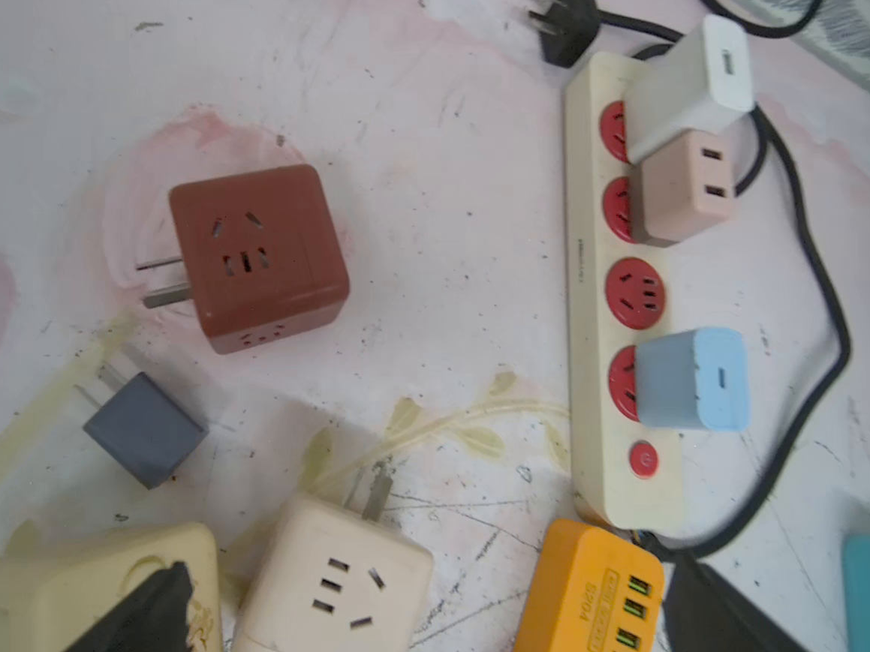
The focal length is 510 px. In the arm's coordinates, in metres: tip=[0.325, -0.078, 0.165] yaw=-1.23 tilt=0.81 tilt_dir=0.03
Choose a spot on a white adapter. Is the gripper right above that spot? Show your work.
White adapter: at (329, 620)
Going straight down, the gripper lands at: (354, 539)
Error right in the picture ≈ -0.008 m
Error up in the picture ≈ -0.024 m
Picture right, in the arm's axes = (cos(yaw), sin(yaw)) = (cos(-1.23), sin(-1.23)) = (0.334, -0.942)
Picture up, in the arm's axes = (-sin(yaw), cos(yaw)) = (0.942, 0.334)
Move = error right · picture right + error up · picture up = -0.008 · (0.334, -0.942) + (-0.024) · (0.942, 0.334) = (-0.025, 0.000) m
New position = tip + move = (0.325, -0.078) + (-0.025, 0.000) = (0.300, -0.078) m
Length of the move = √((-0.025)² + 0.000²) = 0.025 m
Lined up (within 0.02 m)? 0.025 ≥ 0.02, so no
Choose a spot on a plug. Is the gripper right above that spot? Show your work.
Plug: at (569, 27)
Going straight down, the gripper lands at: (354, 539)
Error right in the picture ≈ 0.122 m
Error up in the picture ≈ 0.259 m
Picture right, in the arm's axes = (cos(yaw), sin(yaw)) = (cos(-1.23), sin(-1.23)) = (0.334, -0.942)
Picture up, in the arm's axes = (-sin(yaw), cos(yaw)) = (0.942, 0.334)
Move = error right · picture right + error up · picture up = 0.122 · (0.334, -0.942) + 0.259 · (0.942, 0.334) = (0.285, -0.028) m
New position = tip + move = (0.325, -0.078) + (0.285, -0.028) = (0.610, -0.106) m
Length of the move = √(0.285² + (-0.028)²) = 0.286 m
Lined up (within 0.02 m)? 0.286 ≥ 0.02, so no
